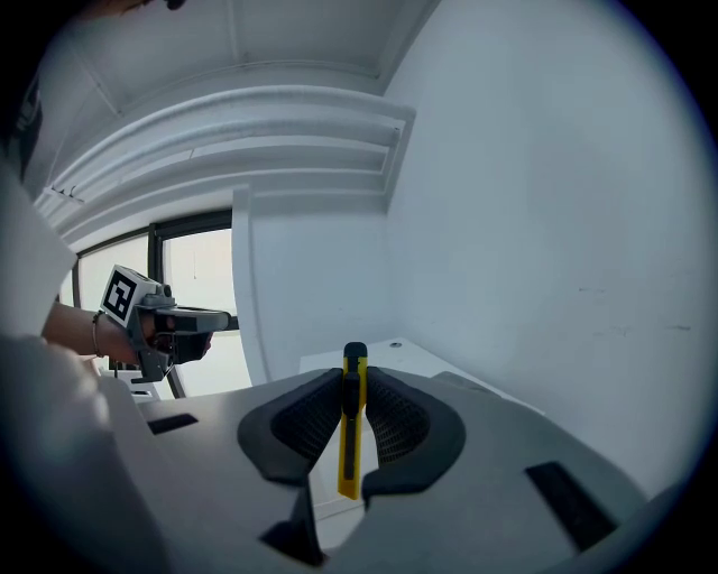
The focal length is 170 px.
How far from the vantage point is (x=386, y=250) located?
1180mm

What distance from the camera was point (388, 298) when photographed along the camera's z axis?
1186 millimetres

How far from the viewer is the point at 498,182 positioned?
1.320 ft

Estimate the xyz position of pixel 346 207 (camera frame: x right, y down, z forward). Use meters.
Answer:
(-0.086, -0.519, 1.101)

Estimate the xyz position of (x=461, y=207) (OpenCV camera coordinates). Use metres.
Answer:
(0.401, -0.297, 0.572)

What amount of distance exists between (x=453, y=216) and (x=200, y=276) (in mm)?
1715

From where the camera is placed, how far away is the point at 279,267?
99.3cm

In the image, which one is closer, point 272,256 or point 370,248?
point 272,256

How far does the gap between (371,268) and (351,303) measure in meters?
0.273

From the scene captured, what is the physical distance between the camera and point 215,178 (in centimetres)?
84.6

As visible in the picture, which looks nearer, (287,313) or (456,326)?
(456,326)

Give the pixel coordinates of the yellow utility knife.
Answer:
(351, 437)

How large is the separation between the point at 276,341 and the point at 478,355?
3.543ft

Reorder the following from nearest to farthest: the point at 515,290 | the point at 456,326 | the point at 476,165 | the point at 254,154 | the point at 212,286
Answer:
1. the point at 515,290
2. the point at 476,165
3. the point at 456,326
4. the point at 254,154
5. the point at 212,286

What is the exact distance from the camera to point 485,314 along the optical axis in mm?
527

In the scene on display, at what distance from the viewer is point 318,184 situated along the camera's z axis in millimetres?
1048

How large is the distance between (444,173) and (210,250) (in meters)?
1.620

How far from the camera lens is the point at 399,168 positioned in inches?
36.08
